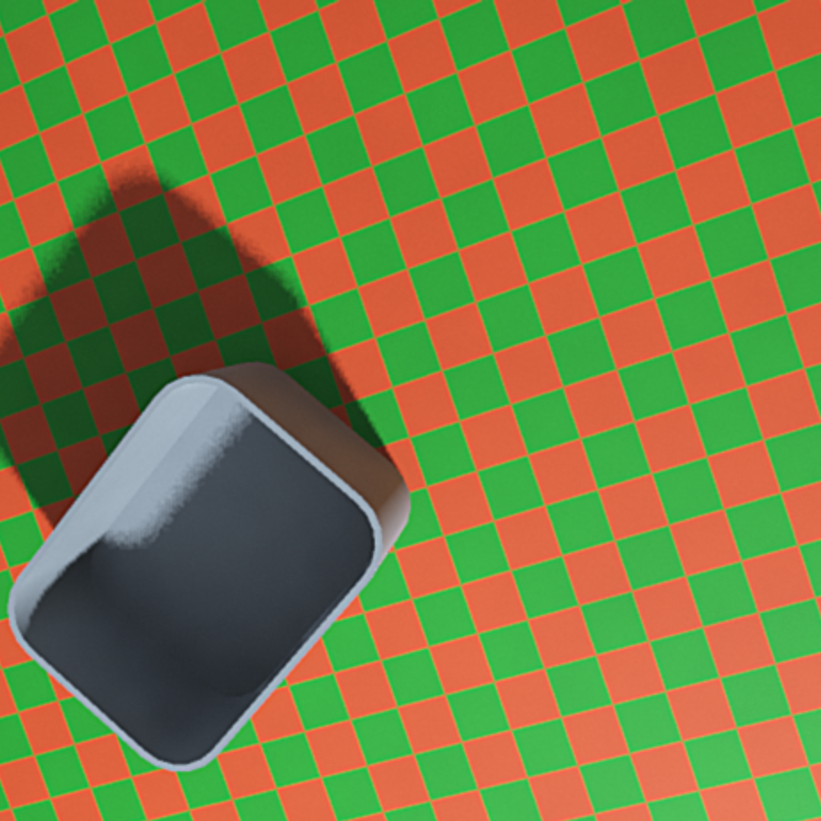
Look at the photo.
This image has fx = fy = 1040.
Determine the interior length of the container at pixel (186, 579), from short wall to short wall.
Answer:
About 8 cm
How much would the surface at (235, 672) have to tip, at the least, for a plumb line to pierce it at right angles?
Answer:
About 0°
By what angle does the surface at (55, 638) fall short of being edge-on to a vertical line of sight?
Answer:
About 0°
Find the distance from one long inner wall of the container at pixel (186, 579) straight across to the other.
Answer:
About 6 cm
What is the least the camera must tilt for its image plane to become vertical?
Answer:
About 80°
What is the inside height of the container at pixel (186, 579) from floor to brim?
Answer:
About 4 cm
